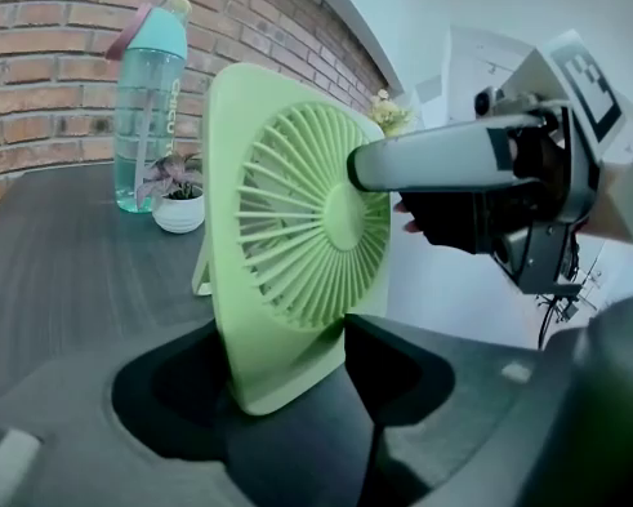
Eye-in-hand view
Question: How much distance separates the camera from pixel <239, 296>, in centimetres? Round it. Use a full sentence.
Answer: Pixel <239, 296> has a depth from the camera of 6 centimetres.

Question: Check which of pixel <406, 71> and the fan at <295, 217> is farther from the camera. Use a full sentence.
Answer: Looking at pixel <406, 71> and the fan at <295, 217>, the one further back is pixel <406, 71>.

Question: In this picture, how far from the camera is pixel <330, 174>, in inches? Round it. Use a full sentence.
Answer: Looking through the camera, pixel <330, 174> is about 3 inches away.

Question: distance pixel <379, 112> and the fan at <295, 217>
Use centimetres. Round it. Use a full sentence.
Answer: The straight-line distance between pixel <379, 112> and the fan at <295, 217> is 56 centimetres.

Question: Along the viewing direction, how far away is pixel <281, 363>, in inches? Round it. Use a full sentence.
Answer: The depth of pixel <281, 363> is 3 inches.

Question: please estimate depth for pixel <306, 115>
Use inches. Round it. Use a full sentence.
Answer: Pixel <306, 115> has a depth from the camera of 3 inches.

